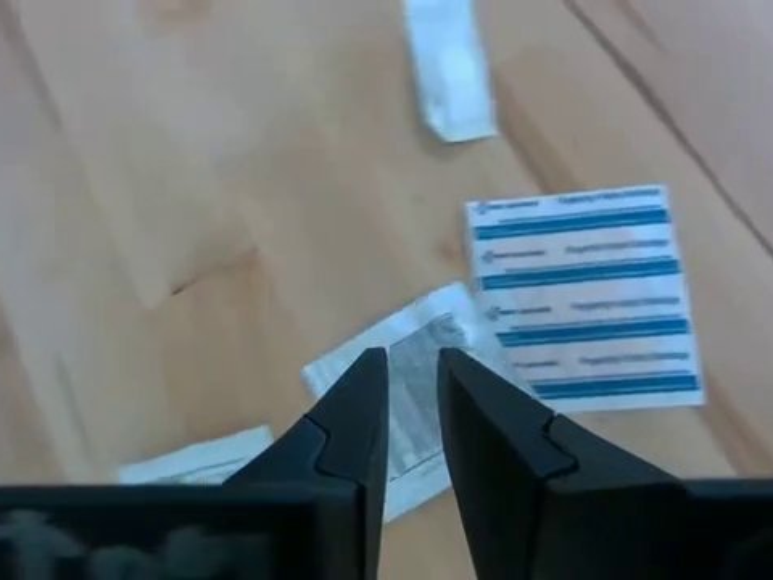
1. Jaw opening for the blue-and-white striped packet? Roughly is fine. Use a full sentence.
The physical width of the blue-and-white striped packet comes out to 0.06 metres.
